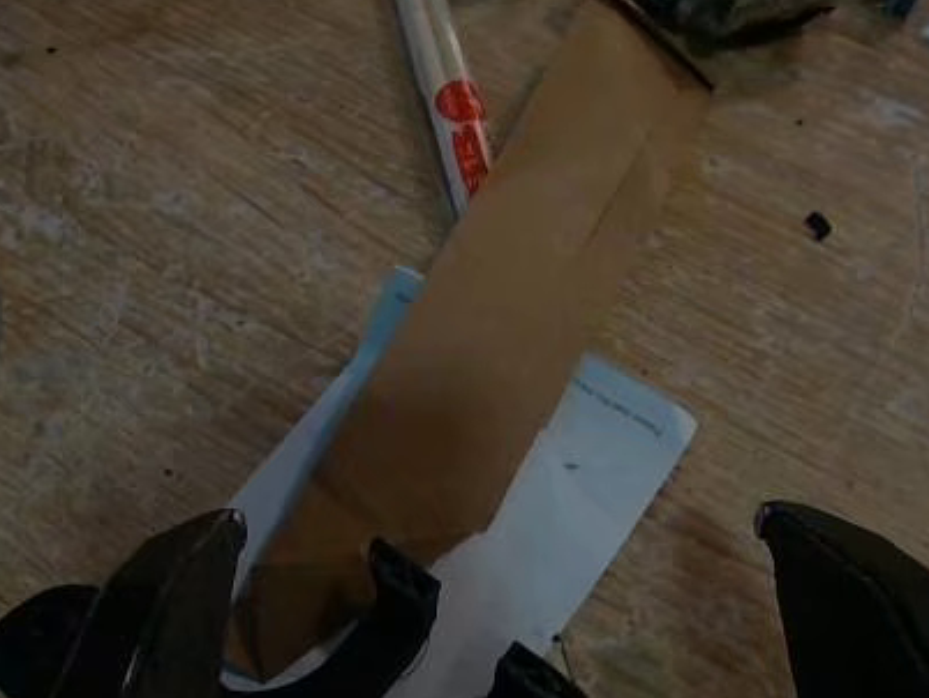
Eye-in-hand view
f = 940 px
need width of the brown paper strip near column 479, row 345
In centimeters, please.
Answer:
Something like 2.6 cm.
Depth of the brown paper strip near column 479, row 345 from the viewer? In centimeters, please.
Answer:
It's 13.9 cm away.
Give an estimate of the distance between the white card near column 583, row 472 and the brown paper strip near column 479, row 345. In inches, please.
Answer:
About 0.9 in, straight-line.
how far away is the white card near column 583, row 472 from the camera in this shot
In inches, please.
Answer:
It's roughly 5.3 in from the lens.
